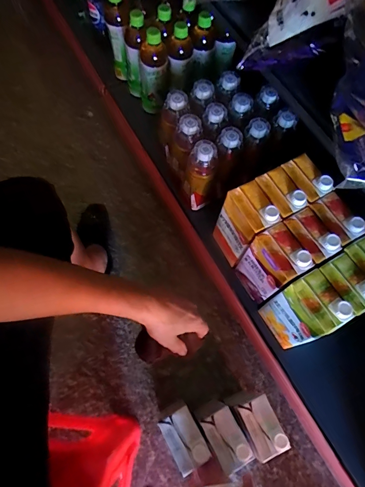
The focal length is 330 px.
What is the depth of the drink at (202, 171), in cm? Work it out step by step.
Opposite edges: (209, 140), (191, 210)
True size ≈ 15.6 cm
Size in the image = √((209 - 191)² + (210 - 140)²) = 72 px
Distance = focal length × true size / size in the image = 330 × 15.6 / 72 = 71.5 cm
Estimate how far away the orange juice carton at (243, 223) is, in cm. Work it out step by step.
Opposite edges: (264, 193), (217, 244)
True size ≈ 13.8 cm
Size in the image = √((264 - 217)² + (244 - 193)²) = 69 px
Distance = focal length × true size / size in the image = 330 × 13.8 / 69 = 66.0 cm
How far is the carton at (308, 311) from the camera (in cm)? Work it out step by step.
Opposite edges: (273, 335), (338, 293)
True size ≈ 13.8 cm
Size in the image = √((338 - 273)² + (335 - 293)²) = 77 px
Distance = focal length × true size / size in the image = 330 × 13.8 / 77 = 59.1 cm
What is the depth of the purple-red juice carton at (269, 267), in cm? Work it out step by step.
Opposite edges: (240, 281), (298, 241)
True size ≈ 13.5 cm
Size in the image = √((298 - 240)² + (281 - 241)²) = 70 px
Distance = focal length × true size / size in the image = 330 × 13.5 / 70 = 63.6 cm
